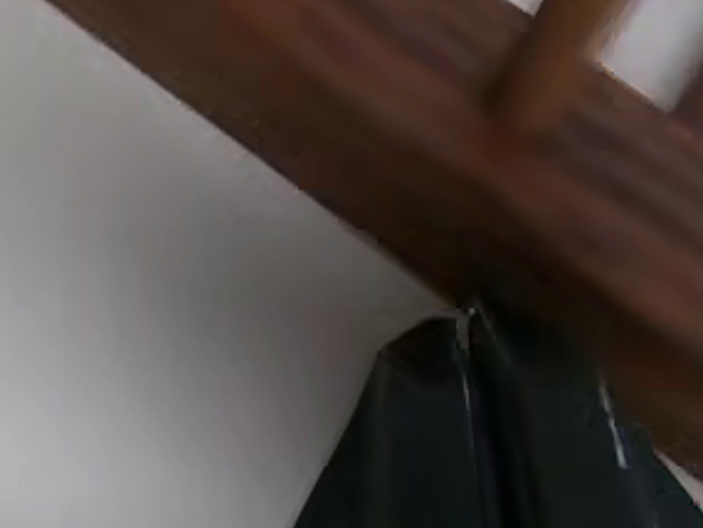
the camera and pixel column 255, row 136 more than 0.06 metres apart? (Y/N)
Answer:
Y
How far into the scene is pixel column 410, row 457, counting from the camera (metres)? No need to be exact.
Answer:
around 0.07 metres
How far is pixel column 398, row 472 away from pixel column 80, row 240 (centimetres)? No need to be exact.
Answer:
around 5 centimetres
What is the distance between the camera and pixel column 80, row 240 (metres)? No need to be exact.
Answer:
around 0.11 metres
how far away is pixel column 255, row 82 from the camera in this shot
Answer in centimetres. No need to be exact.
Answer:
around 10 centimetres
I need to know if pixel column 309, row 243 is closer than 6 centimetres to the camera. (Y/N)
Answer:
N
